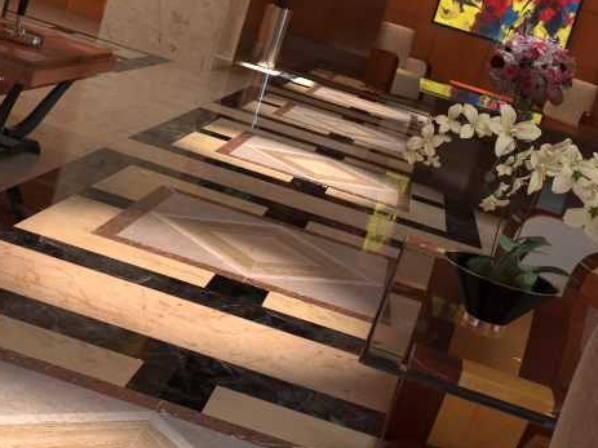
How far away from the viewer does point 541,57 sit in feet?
28.0

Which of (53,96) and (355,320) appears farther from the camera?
(53,96)

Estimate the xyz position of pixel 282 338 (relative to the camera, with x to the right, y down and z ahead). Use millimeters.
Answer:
(-61, 416, 4206)

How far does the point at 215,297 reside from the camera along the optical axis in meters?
4.45

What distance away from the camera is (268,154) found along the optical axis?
26.5ft

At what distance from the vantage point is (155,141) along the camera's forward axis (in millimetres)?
7268

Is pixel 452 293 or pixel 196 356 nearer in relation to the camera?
pixel 452 293

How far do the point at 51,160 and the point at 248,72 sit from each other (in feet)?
24.7

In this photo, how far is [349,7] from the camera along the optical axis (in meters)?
18.8

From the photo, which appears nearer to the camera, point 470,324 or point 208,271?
point 470,324

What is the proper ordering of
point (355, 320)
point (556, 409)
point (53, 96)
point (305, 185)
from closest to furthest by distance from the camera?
1. point (556, 409)
2. point (355, 320)
3. point (53, 96)
4. point (305, 185)

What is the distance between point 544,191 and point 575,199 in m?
0.34

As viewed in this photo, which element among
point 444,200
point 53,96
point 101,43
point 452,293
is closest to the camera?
point 452,293

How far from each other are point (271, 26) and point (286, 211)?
8.32m

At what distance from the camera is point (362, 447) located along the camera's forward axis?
3448 millimetres

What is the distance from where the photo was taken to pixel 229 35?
42.0 ft

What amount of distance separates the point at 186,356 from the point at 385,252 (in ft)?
8.30

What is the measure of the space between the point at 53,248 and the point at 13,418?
1.56 metres

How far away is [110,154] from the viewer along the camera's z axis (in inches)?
255

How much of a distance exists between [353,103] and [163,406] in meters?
10.2

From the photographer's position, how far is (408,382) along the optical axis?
10.3ft

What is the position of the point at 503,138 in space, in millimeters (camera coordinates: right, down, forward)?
(545, -228, 3039)

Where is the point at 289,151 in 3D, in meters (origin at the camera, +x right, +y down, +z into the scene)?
(-0.07, -0.54, 8.47)
